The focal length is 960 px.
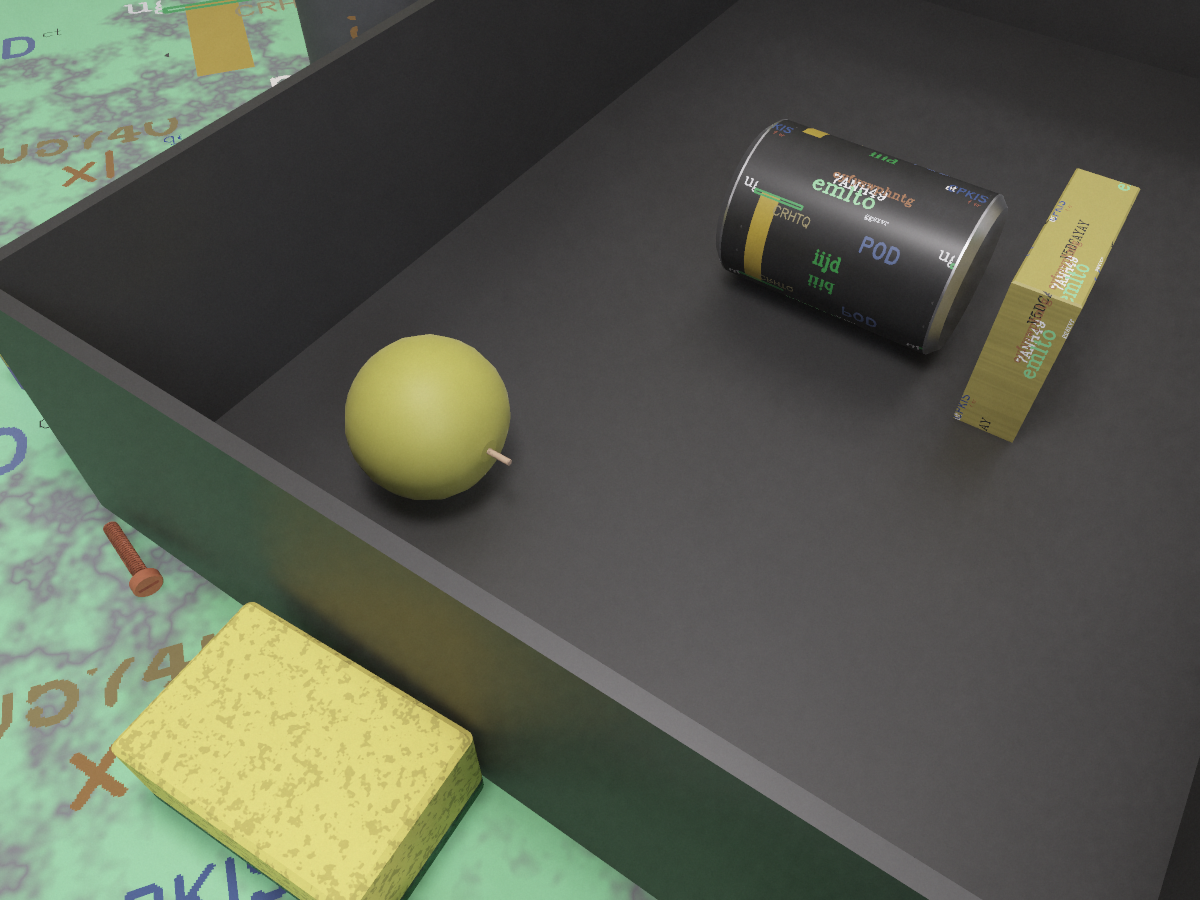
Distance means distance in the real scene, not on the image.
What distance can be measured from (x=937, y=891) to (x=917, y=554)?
0.664 feet

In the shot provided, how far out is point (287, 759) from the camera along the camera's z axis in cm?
28.4

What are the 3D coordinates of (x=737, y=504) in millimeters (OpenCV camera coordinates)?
(56, 22, 390)

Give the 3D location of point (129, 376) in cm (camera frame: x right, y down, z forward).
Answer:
(-13.4, -2.1, 27.3)

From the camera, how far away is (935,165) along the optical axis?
0.54 meters

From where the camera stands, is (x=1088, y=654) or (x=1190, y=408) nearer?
(x=1088, y=654)

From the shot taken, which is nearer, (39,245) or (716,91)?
(39,245)

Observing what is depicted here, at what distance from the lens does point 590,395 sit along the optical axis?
42.8cm

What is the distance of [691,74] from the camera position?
1.973 feet

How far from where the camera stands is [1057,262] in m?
0.37

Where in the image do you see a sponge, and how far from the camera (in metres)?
(304, 763), 0.283 metres

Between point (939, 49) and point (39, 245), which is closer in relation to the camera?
point (39, 245)

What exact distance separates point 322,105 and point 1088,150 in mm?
424

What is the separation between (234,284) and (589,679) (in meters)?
0.26

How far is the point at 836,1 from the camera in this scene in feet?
2.17

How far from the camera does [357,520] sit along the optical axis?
24.2 centimetres

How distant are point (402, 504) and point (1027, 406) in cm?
25.8

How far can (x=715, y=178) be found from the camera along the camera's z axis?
0.53 meters
